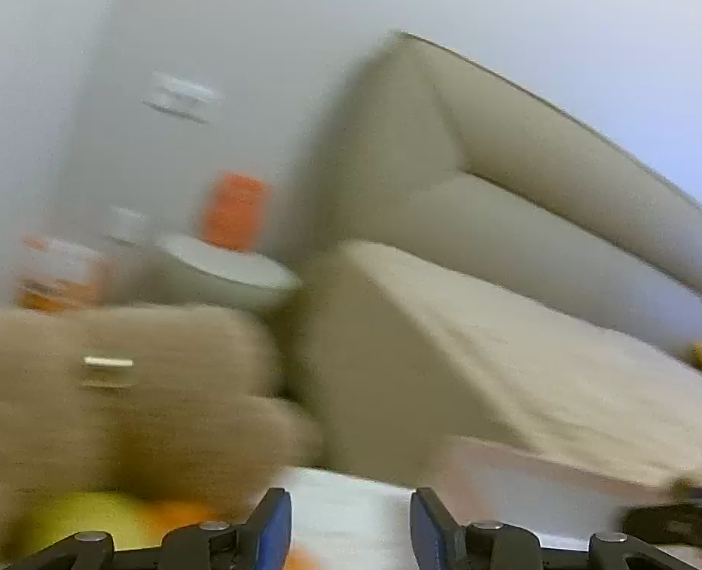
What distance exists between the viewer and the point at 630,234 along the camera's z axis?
1.65 m

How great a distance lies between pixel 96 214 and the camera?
57.87 inches

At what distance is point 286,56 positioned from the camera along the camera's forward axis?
4.763 feet

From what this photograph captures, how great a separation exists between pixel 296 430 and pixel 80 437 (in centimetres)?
11.8

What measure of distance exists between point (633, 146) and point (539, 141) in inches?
18.88

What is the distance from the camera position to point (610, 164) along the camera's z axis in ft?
5.16

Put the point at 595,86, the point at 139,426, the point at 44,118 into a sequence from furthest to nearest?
the point at 595,86
the point at 44,118
the point at 139,426

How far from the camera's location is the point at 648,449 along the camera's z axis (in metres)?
0.61

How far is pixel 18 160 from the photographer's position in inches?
41.36

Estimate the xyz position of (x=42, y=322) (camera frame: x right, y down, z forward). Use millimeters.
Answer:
(-128, 12, 209)

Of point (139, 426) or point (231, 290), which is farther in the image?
point (231, 290)

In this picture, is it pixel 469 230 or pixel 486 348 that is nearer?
pixel 486 348

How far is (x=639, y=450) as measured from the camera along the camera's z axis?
0.59m

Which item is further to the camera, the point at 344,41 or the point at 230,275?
the point at 344,41

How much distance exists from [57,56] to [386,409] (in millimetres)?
1028

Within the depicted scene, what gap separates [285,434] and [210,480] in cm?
4.7

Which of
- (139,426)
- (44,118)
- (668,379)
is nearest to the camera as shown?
(139,426)

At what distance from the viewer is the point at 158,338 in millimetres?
239

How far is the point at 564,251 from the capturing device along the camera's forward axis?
1.59 metres

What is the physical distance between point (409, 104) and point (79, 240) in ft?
3.20

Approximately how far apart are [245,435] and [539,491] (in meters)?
0.24

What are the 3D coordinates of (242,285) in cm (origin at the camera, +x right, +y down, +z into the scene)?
(-25.1, -0.3, 129.7)

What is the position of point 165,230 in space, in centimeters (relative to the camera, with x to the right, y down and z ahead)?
(-52.1, -16.5, 152.7)
